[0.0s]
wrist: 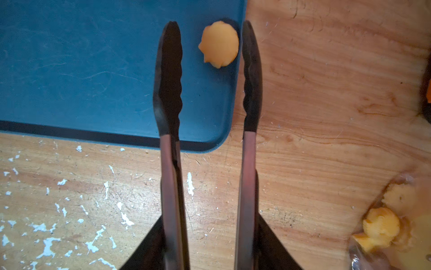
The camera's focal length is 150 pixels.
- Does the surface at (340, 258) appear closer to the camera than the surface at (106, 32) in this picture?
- no
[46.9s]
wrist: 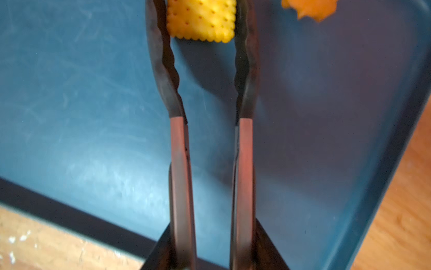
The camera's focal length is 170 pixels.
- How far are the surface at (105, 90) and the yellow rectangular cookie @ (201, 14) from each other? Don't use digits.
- three inches
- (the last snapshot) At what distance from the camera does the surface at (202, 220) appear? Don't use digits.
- six inches
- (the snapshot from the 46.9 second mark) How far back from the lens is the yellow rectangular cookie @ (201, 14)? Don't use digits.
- four inches
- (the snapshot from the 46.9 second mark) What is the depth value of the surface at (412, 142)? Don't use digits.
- six inches
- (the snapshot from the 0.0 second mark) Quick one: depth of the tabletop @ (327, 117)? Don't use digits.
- eight inches
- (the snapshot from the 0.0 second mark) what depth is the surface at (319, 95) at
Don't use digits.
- seven inches
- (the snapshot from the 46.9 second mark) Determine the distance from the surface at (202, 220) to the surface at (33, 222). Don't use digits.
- five inches
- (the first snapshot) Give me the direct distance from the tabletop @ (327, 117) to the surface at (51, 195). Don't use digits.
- fourteen inches
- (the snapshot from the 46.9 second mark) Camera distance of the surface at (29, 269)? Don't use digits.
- six inches
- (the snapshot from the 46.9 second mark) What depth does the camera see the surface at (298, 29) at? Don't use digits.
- five inches
